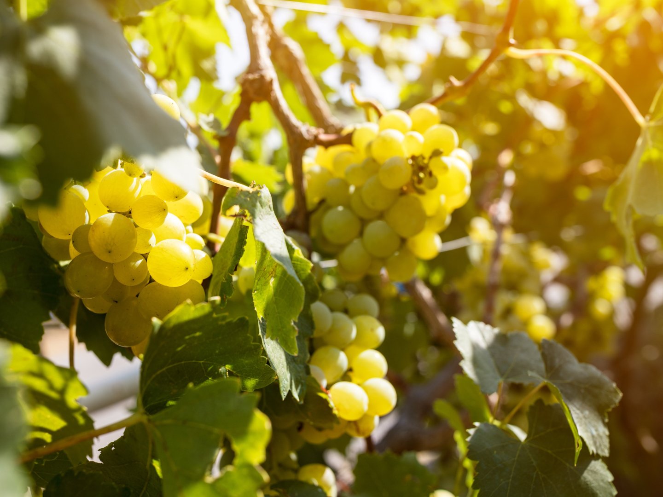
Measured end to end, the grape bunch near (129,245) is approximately 9.9 cm.
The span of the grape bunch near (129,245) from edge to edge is 6.0 cm.
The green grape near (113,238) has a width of 1.8 cm.
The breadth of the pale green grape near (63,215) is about 1.8 cm.
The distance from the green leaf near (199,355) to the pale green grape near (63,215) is 7.5 cm.
